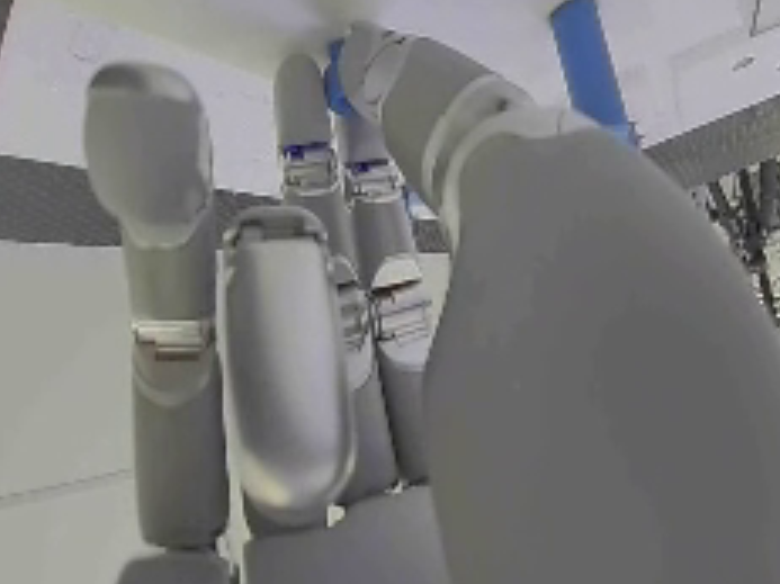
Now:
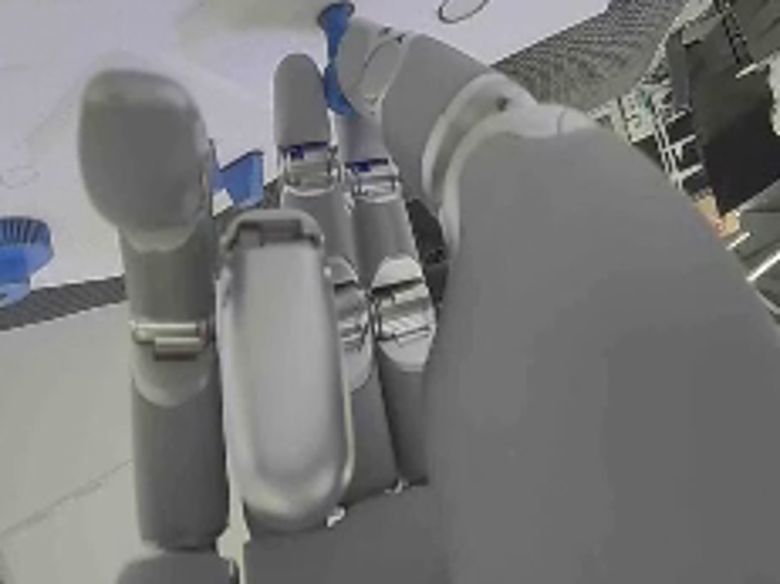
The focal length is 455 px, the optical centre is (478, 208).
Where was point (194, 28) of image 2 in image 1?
[689, 56]
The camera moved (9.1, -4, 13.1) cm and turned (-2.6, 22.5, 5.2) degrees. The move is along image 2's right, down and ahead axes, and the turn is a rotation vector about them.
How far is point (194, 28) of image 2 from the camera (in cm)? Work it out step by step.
Same point in image 1: (689, 56)
Lens distortion: too large to triangulate
Estimated depth ≈ 10.7 cm
